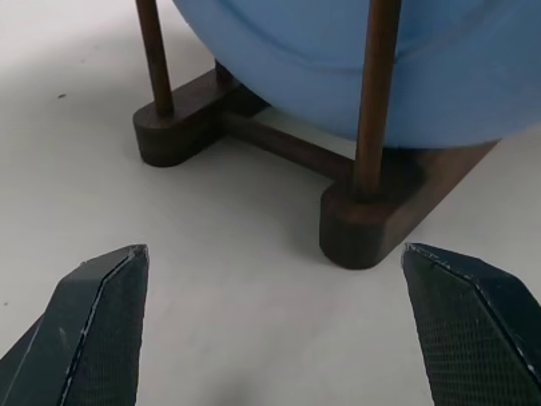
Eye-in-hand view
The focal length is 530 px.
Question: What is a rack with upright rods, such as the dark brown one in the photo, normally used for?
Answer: It is normally used to hold items such as plates upright for storage, drying or display.

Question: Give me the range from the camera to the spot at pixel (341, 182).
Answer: 17.5 cm or so.

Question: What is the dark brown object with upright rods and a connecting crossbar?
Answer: It is a rack or stand that appears to be made of wood.

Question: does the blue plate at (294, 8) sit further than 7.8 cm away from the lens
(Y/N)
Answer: Y.

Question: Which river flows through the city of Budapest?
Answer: The Danube flows through Budapest.

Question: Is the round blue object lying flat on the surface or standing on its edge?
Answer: The round blue object is standing on its edge.

